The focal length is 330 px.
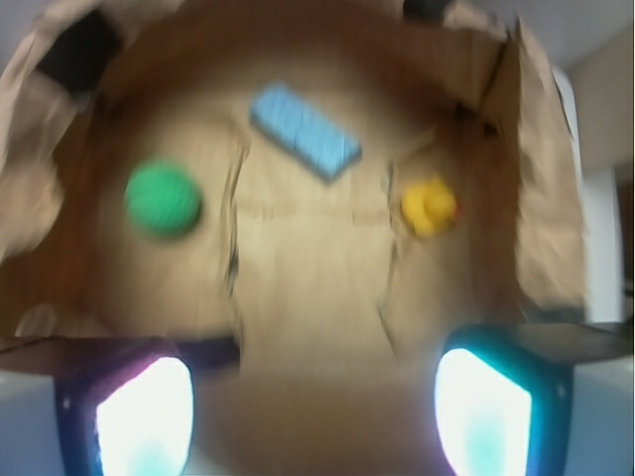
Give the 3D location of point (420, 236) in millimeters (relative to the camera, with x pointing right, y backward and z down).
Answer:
(75, -207, -4)

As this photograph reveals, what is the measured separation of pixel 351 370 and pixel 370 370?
12 mm

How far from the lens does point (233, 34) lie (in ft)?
0.599

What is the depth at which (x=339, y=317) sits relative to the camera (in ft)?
0.669

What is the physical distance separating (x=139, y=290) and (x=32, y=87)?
0.394 ft

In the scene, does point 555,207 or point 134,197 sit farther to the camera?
point 134,197

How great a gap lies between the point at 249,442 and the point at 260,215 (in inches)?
5.54

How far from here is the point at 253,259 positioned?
0.673ft

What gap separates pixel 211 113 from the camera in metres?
0.209

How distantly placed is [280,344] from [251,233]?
71 millimetres

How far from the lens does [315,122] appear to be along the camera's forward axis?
0.197m

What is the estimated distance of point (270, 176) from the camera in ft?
0.686

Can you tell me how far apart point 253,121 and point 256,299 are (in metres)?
0.114

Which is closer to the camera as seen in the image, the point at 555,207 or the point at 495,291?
the point at 555,207

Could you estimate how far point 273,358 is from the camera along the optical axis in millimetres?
200

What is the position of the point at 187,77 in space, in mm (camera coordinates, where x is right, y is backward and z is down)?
(-73, -205, -106)

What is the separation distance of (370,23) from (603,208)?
207mm

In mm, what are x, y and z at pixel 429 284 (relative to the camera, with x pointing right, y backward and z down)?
(81, -206, 26)

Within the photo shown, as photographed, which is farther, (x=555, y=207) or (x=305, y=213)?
(x=305, y=213)

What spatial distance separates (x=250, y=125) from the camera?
0.210 meters

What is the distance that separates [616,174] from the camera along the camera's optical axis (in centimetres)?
21.6
